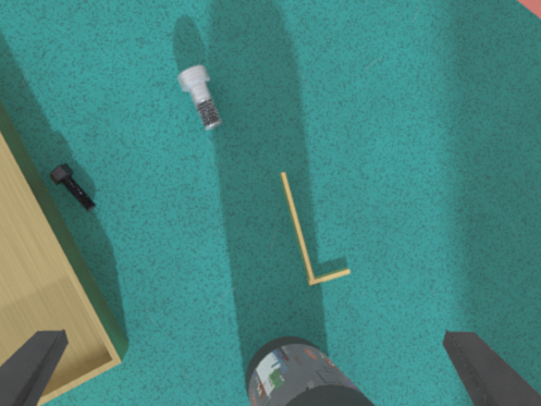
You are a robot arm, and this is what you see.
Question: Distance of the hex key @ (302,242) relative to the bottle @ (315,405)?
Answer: ~9.6 centimetres

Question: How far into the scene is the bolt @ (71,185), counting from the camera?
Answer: ~21.0 centimetres

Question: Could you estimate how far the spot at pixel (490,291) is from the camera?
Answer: ~25.8 centimetres

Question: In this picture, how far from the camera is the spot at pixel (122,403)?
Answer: ~21.7 centimetres

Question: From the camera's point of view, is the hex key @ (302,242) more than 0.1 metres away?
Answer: yes

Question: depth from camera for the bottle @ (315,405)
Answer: ~15.3 centimetres

